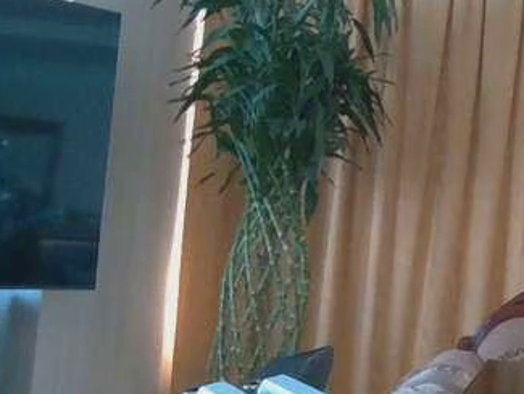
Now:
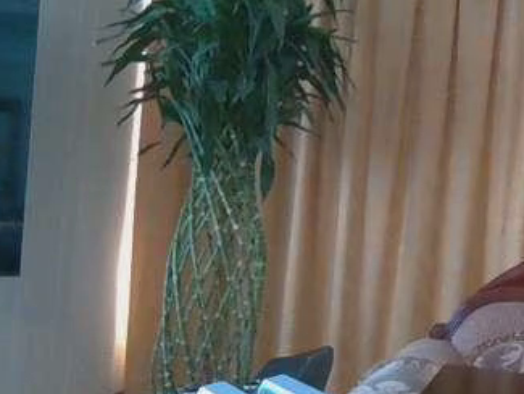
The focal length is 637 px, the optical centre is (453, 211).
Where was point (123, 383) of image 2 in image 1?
[171, 388]
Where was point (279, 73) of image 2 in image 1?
[326, 111]
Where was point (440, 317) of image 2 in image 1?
[465, 331]
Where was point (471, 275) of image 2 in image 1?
[493, 292]
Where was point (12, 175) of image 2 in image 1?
[91, 200]
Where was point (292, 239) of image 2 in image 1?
[328, 259]
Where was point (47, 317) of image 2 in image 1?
[108, 327]
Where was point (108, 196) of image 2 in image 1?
[162, 218]
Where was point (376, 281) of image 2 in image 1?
[405, 298]
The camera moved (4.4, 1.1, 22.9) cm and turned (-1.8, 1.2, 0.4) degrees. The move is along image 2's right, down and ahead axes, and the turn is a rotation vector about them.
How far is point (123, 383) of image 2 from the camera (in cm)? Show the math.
In image 1: (171, 388)
Lens distortion: small
Without the rotation = (171, 388) rotated by (1.8, -1.2, -0.4) degrees = (158, 370)
Parallax in x = 158 - 123 = 35 px
Pixels from centre = 158 - 453 = -295 px
Depth = (focal length * move right - pixels from centre * move ahead) / parallax = (637 * 4.4 - (-295) * 22.9) / 35 = (2802.8 - (-6755.5)) / 35 = 9558.3 / 35 = 273.1 cm
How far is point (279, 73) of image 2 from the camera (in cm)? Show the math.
In image 1: (326, 111)
Lens distortion: small
Without the rotation = (326, 111) rotated by (1.8, -1.2, -0.4) degrees = (311, 91)
Parallax in x = 311 - 279 = 32 px
Pixels from centre = 311 - 453 = -142 px
Depth = (focal length * move right - pixels from centre * move ahead) / parallax = (637 * 4.4 - (-142) * 22.9) / 32 = (2802.8 - (-3251.8)) / 32 = 6054.6 / 32 = 189.2 cm
